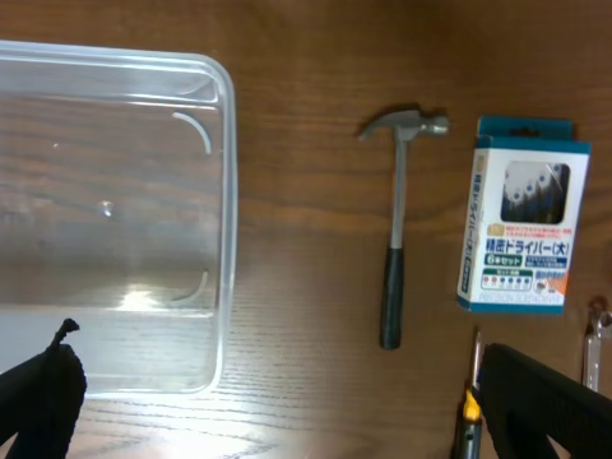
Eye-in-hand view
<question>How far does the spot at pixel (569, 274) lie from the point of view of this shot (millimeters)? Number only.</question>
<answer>352</answer>
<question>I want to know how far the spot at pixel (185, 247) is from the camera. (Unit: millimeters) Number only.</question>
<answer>311</answer>
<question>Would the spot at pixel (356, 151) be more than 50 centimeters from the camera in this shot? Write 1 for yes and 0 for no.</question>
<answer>0</answer>
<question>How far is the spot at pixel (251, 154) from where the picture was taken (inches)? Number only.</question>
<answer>12.1</answer>
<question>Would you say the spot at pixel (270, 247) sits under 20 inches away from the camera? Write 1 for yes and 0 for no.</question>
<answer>1</answer>
